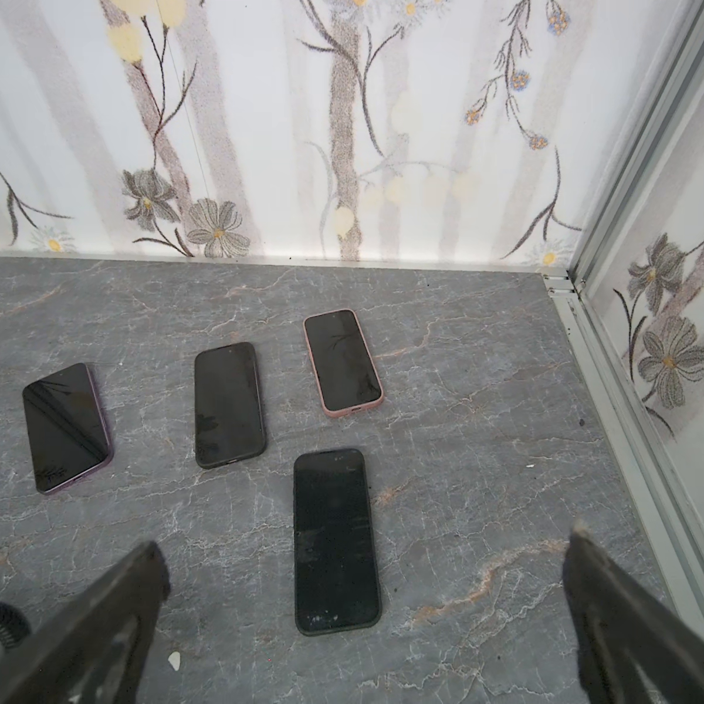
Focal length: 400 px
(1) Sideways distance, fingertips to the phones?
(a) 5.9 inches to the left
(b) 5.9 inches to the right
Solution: a
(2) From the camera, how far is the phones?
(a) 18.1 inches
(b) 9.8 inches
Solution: a
